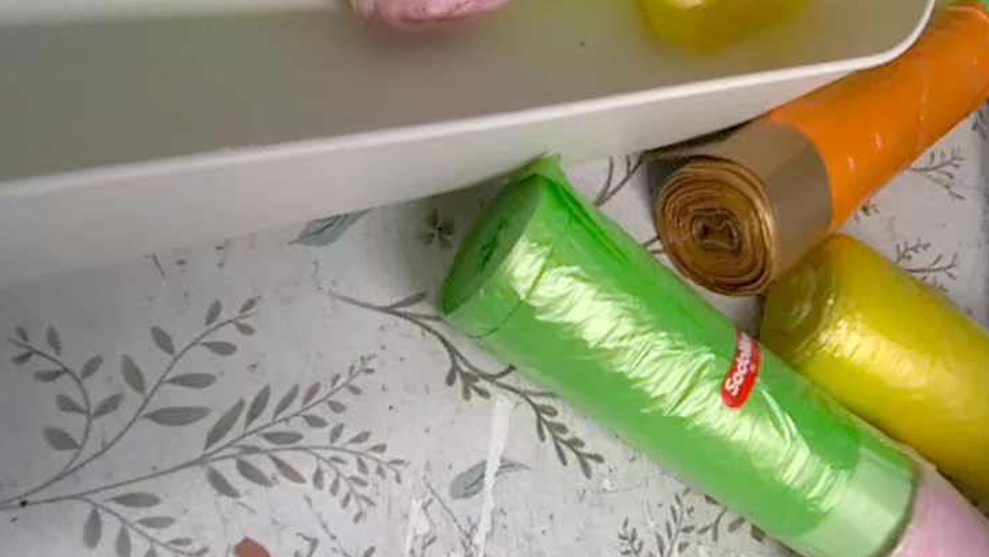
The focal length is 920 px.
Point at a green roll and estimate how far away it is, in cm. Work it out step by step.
Location: (558, 290)
Edge pixels: (633, 445), (733, 325)
Size in pixels = sqrt((733 - 633)^2 + (445 - 325)^2) = 156 px
Real size: about 4.0 cm
Distance from the camera = focal length * real size / size in pixels = 920 * 4.0 / 156 = 23.6 cm
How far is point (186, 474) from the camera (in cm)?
20.7
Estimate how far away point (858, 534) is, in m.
0.27
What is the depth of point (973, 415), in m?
0.29
